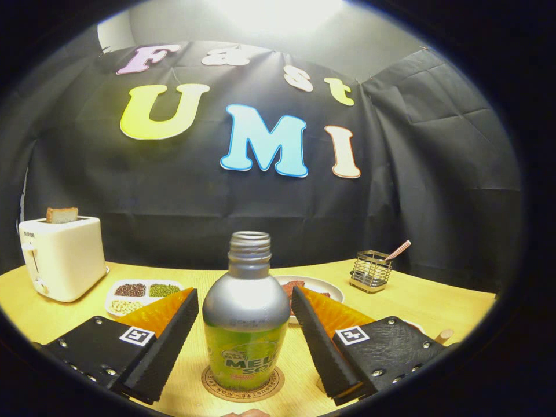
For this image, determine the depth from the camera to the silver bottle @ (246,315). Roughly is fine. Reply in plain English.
9 cm, roughly.
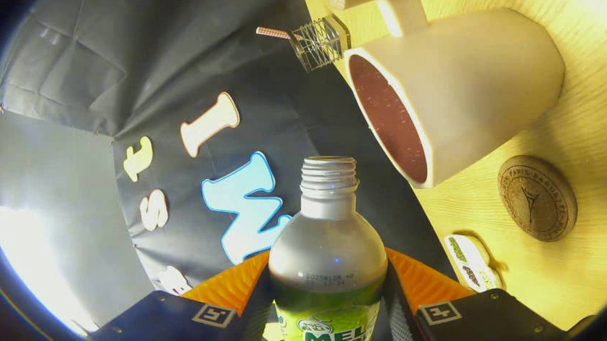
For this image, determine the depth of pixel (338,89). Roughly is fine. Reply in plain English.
68 cm, roughly.
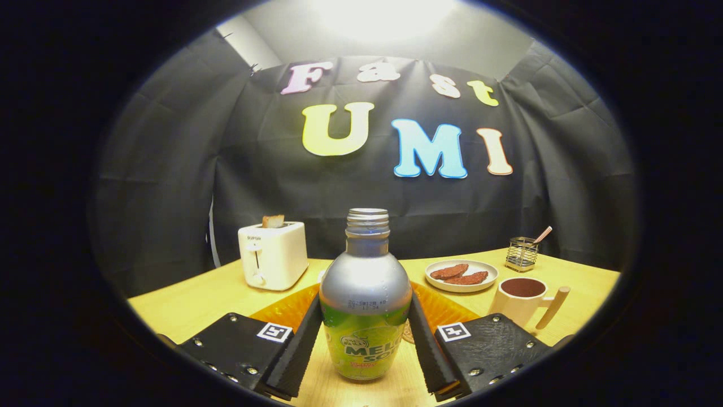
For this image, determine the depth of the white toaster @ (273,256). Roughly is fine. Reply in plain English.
34 cm, roughly.
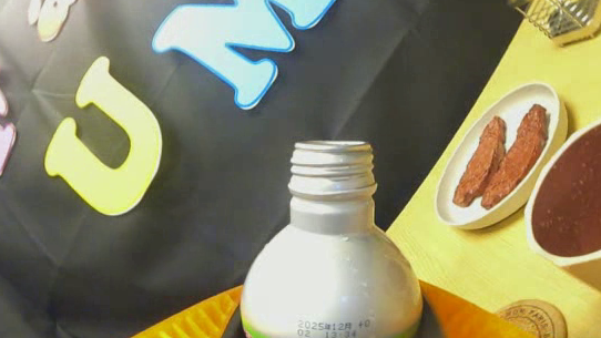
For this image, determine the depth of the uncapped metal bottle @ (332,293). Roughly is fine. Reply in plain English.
10 cm, roughly.
